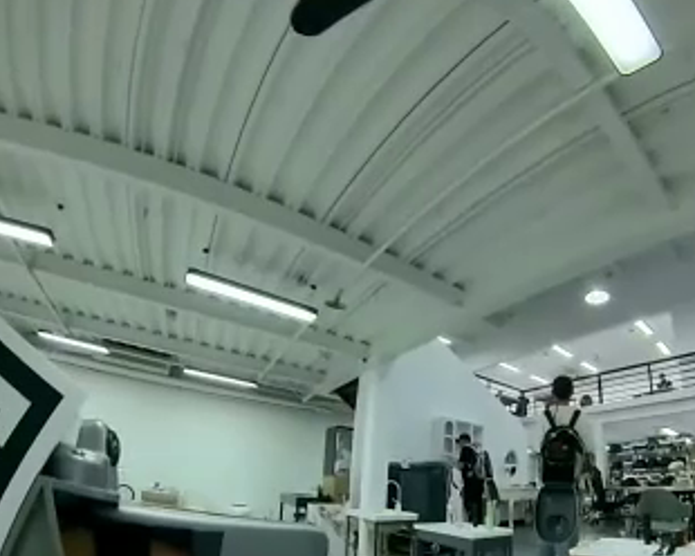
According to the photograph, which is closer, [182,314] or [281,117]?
[281,117]

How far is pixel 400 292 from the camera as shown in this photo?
3346mm

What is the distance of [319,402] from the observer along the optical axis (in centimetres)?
600.2

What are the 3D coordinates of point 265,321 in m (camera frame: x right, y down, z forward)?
(-0.932, 0.462, 4.103)

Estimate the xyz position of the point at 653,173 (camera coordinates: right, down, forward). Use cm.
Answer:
(153.5, -72.6, 142.1)

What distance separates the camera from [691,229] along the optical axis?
4.795 ft

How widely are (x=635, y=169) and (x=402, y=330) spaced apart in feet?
9.11

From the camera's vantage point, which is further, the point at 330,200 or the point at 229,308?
the point at 229,308

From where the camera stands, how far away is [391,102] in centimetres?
184.5

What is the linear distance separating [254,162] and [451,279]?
1.78m

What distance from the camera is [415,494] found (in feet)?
10.15

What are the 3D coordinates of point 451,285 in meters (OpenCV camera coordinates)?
(0.911, 0.042, 3.037)

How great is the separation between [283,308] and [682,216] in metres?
3.12

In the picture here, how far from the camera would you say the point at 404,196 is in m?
2.35

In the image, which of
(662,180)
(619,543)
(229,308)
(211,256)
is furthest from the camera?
(229,308)

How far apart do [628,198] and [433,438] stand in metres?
3.87

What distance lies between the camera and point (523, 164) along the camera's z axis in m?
1.90

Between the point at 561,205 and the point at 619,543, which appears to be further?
the point at 561,205

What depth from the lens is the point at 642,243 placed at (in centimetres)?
171.4

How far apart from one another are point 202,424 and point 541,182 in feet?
18.50

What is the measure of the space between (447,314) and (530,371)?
344.9 cm

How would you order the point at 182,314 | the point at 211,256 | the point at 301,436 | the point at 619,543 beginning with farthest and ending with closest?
the point at 301,436, the point at 182,314, the point at 211,256, the point at 619,543

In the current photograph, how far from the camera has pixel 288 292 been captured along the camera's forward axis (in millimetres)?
3718
